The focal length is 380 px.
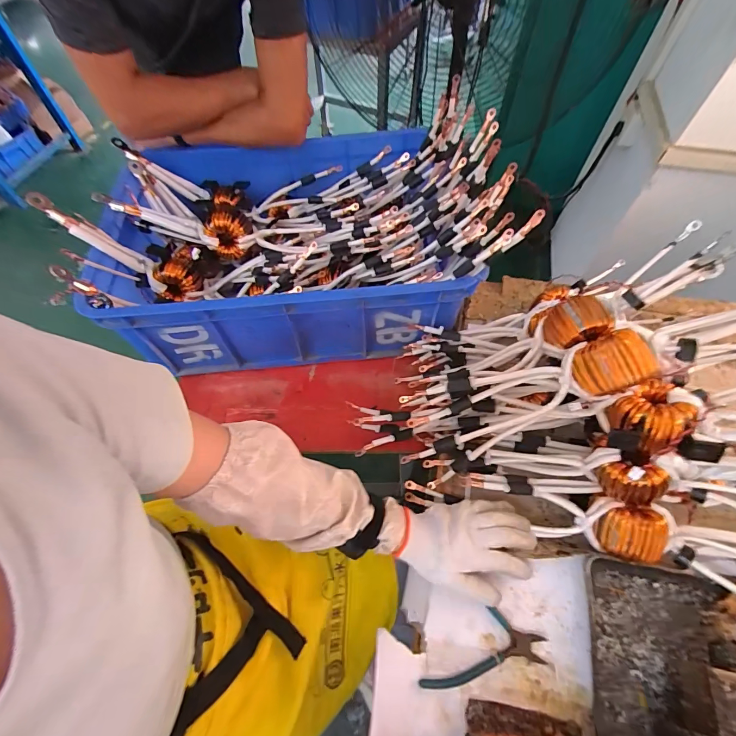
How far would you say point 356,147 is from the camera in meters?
0.76

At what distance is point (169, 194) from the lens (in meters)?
0.75

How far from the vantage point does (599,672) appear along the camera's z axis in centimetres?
42.9

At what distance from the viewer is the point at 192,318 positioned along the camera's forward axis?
572 mm

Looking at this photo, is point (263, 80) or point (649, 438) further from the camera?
point (263, 80)

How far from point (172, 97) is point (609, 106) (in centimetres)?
154.1

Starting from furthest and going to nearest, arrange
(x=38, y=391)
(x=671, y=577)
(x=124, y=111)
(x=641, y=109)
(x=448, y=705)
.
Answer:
(x=641, y=109) > (x=124, y=111) > (x=671, y=577) > (x=448, y=705) > (x=38, y=391)

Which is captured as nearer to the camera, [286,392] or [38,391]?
[38,391]

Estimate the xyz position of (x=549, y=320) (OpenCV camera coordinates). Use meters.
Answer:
(0.246, -0.065, 0.509)

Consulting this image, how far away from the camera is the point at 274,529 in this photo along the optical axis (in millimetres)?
370

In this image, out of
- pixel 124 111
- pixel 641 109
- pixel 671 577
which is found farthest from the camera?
pixel 641 109

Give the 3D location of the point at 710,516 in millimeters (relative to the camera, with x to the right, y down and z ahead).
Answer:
(483, 210, 529)

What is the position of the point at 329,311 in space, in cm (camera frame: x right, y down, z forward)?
(-6.0, -8.8, 58.9)

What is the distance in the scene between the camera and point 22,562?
0.17 m

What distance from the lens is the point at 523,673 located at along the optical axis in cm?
43.0

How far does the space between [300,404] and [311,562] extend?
271mm

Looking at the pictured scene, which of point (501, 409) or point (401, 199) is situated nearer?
point (501, 409)

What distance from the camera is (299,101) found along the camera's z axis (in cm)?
68.0

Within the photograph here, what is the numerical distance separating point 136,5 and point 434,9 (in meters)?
0.65

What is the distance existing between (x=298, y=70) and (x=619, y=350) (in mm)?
667

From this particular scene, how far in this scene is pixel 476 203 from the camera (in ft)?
1.92

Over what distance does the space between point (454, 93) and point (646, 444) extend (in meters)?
0.60

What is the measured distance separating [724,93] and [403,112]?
792mm
